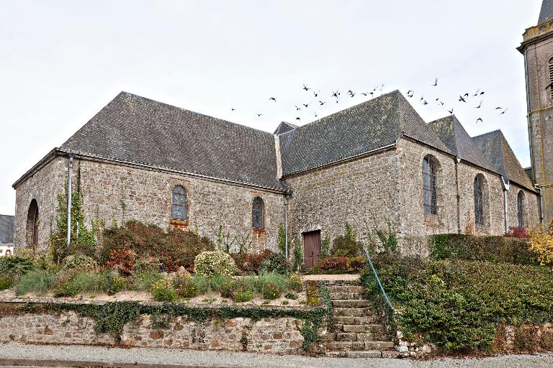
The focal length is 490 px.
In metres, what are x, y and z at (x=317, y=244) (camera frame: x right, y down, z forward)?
(1.77, 2.62, 21.53)

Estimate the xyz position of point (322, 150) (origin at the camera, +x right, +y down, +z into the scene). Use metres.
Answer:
(2.08, -1.53, 22.52)

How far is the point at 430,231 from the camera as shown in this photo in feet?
64.5

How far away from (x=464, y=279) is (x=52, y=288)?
1032cm

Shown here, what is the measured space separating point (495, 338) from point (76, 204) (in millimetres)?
13513

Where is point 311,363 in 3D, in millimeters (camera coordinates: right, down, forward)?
(681, 3501, 9633)

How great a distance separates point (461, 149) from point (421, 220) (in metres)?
5.30

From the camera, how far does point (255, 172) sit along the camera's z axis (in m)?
22.7

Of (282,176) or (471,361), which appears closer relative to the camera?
(471,361)

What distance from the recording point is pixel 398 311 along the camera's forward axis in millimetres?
10977

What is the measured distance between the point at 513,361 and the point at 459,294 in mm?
1894

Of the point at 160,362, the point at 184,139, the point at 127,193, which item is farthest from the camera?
the point at 184,139

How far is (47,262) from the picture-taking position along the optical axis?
15.1 m

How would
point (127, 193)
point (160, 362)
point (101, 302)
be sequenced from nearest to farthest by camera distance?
point (160, 362) → point (101, 302) → point (127, 193)

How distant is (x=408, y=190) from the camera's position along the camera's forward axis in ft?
62.0

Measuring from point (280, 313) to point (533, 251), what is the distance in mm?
11423

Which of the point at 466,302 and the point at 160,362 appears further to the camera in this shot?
the point at 466,302

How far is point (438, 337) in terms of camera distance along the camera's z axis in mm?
10766

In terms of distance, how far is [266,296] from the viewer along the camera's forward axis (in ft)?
38.3

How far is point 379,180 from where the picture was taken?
63.1 feet

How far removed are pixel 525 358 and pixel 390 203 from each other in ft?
29.1

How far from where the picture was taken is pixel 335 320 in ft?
37.8

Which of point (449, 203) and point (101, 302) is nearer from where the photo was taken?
point (101, 302)
